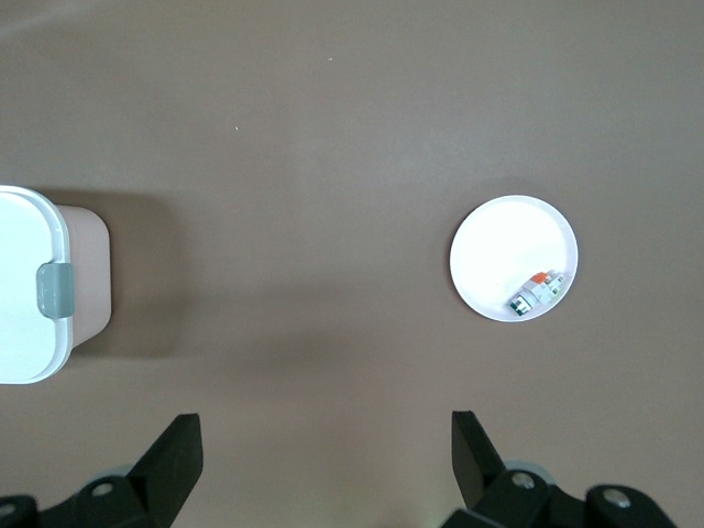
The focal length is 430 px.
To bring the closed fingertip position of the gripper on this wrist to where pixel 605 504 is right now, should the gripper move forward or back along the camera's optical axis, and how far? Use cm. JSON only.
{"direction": "back", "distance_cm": 7.0}

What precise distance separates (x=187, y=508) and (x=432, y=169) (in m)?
0.672

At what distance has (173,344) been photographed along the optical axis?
663 mm

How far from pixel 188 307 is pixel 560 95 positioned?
0.631 meters

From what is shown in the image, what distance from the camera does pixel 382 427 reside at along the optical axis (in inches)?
26.35

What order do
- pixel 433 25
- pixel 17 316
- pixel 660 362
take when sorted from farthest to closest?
pixel 660 362 > pixel 433 25 > pixel 17 316

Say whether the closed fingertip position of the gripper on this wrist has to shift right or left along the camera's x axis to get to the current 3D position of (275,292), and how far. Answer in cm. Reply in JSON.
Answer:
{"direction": "left", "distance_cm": 10.9}

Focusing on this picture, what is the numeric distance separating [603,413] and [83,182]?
0.871 m

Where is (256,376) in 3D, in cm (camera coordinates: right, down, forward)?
(-15.3, 17.4, 66.5)

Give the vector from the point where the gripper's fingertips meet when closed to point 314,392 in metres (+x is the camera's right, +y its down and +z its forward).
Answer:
(-0.052, 0.138, 0.502)

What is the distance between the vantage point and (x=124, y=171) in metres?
0.631

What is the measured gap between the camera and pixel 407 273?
0.639m

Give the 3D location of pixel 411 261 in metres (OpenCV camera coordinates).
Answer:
(0.086, -0.007, 0.636)

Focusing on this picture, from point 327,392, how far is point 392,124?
0.415 meters

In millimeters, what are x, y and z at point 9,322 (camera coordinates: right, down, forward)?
(-415, 69, 506)

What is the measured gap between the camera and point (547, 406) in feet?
2.157

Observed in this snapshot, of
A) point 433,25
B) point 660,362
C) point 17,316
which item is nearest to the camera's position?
point 17,316

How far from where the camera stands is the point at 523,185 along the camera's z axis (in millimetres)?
617

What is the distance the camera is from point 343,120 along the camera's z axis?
0.614m

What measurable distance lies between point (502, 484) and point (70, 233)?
574 millimetres

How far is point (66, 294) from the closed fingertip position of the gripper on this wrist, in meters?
0.477

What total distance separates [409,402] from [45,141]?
678 mm

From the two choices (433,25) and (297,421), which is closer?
(433,25)

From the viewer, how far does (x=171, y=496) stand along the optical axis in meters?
0.125

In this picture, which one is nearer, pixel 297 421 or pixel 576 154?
pixel 576 154

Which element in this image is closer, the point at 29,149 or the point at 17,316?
the point at 17,316

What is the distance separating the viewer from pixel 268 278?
64.6 centimetres
